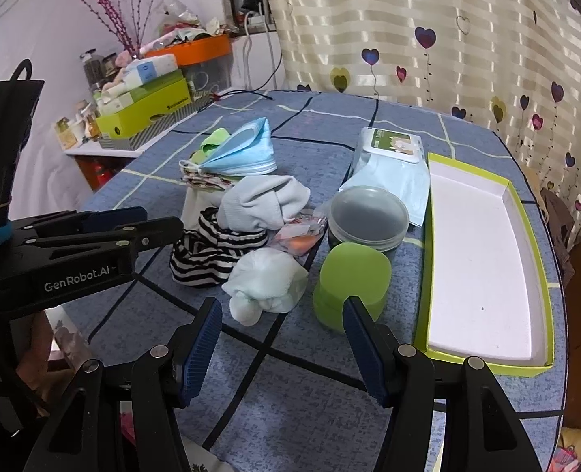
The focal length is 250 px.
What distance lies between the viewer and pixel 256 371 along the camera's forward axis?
0.570 ft

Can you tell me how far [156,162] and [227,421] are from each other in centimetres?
44.4

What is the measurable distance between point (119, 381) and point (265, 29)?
91.4 centimetres

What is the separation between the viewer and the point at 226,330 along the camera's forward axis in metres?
0.198

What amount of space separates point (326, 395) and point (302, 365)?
0.102ft

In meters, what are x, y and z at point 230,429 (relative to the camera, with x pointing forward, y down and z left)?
(0.140, 0.144, 0.043)

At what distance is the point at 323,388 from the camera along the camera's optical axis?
162 millimetres

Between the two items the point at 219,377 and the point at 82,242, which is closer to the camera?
the point at 82,242

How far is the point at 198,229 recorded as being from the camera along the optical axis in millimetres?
262

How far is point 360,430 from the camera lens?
13.6 cm

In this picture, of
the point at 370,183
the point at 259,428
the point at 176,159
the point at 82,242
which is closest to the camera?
the point at 82,242

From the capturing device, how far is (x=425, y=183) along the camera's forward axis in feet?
0.739

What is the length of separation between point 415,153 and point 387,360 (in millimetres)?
239

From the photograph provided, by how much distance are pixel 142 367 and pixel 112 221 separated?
0.482ft

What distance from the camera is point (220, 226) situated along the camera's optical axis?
0.236m

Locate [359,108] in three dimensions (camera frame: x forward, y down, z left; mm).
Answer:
(509, -293, -162)

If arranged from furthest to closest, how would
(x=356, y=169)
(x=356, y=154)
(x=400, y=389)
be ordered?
(x=356, y=154) > (x=356, y=169) > (x=400, y=389)

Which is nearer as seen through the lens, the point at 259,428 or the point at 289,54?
the point at 259,428

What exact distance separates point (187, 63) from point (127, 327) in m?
0.745

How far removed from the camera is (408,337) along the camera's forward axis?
0.594 feet

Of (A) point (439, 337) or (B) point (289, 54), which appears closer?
(A) point (439, 337)

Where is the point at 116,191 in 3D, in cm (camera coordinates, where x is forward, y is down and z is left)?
(36.8, -8.2, 31.5)

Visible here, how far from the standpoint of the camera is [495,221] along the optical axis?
10.10 inches
